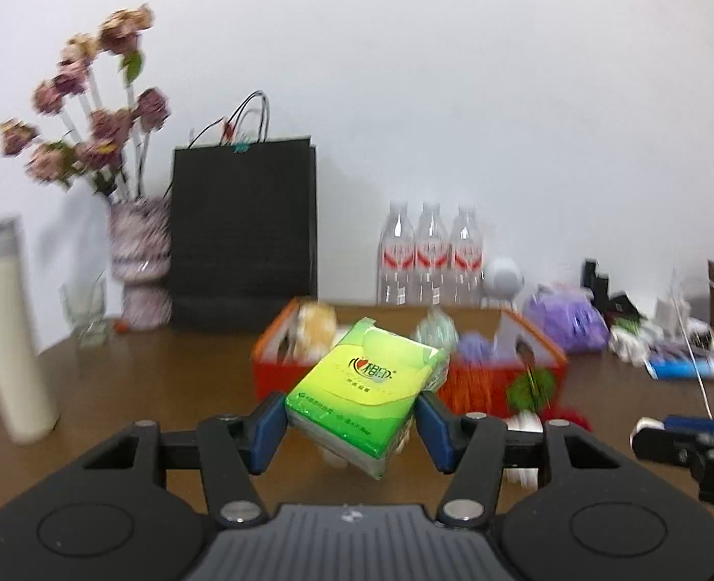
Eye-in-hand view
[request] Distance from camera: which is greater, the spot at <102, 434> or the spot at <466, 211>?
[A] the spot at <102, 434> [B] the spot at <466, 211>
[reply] [B]
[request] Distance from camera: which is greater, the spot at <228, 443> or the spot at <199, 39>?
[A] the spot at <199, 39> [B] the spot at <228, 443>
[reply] [A]
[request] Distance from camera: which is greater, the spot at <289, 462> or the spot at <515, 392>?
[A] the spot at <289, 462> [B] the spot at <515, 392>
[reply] [B]
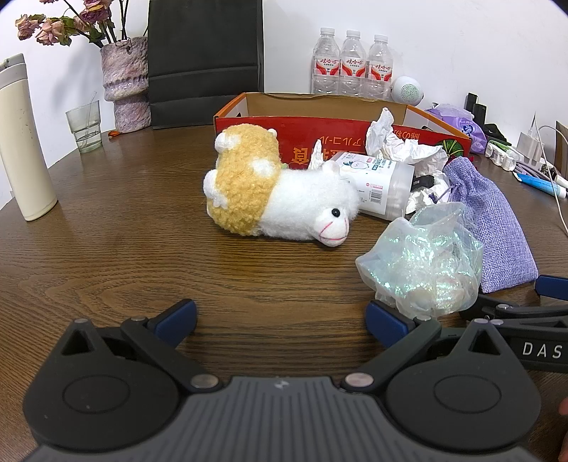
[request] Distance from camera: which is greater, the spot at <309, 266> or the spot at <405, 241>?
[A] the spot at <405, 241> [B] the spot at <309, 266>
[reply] [B]
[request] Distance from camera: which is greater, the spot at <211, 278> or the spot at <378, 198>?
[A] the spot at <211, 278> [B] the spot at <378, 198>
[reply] [B]
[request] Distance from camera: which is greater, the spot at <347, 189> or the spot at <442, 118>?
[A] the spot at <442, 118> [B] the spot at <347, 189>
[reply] [A]
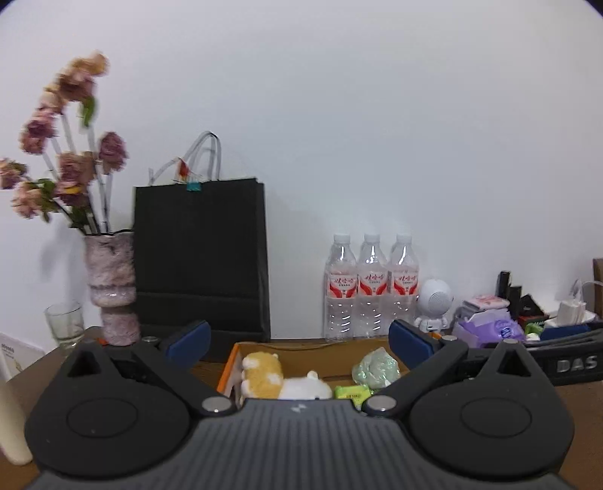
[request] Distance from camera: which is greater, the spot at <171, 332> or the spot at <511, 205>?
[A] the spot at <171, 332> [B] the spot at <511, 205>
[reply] [B]
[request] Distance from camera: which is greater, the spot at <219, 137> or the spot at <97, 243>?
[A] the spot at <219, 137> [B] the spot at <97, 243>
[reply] [A]
